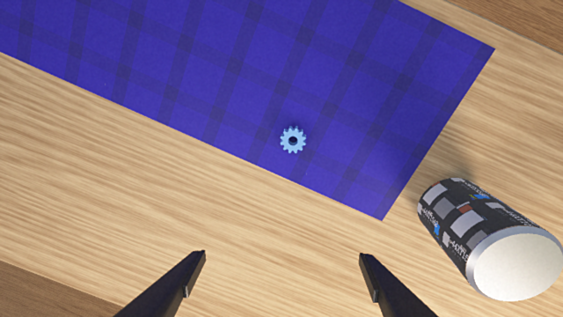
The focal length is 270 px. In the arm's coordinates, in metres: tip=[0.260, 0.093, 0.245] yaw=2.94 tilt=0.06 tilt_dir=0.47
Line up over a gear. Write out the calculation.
Gear: at (293, 144)
Going straight down, the gripper lands at: (295, 139)
Error right in the image: about -0.002 m
Error up in the image: about -0.004 m
Image right, in the arm's axes = (cos(yaw), sin(yaw)) = (cos(2.94), sin(2.94)) = (-0.980, 0.200)
Image up, in the arm's axes = (-sin(yaw), cos(yaw)) = (-0.200, -0.980)
Move = error right * image right + error up * image up = -0.002 * (-0.980, 0.200) + (-0.004) * (-0.200, -0.980) = (0.003, 0.004) m
Goal = tip + move = (0.260, 0.093) + (0.003, 0.004) = (0.263, 0.097) m
Distance to move = sqrt(0.003^2 + 0.004^2) = 0.005 m
Lined up before moving (within 0.02 m)? 0.005 < 0.02, so yes
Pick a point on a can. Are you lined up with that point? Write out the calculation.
Can: at (490, 240)
Going straight down, the gripper lands at: (295, 139)
Error right in the image: about 0.158 m
Error up in the image: about -0.054 m
Image right, in the arm's axes = (cos(yaw), sin(yaw)) = (cos(2.94), sin(2.94)) = (-0.980, 0.200)
Image up, in the arm's axes = (-sin(yaw), cos(yaw)) = (-0.200, -0.980)
Move = error right * image right + error up * image up = 0.158 * (-0.980, 0.200) + (-0.054) * (-0.200, -0.980) = (-0.144, 0.085) m
Goal = tip + move = (0.260, 0.093) + (-0.144, 0.085) = (0.116, 0.178) m
Distance to move = sqrt((-0.144)^2 + 0.085^2) = 0.167 m
Lined up (within 0.02 m)? 0.167 >= 0.02, so no
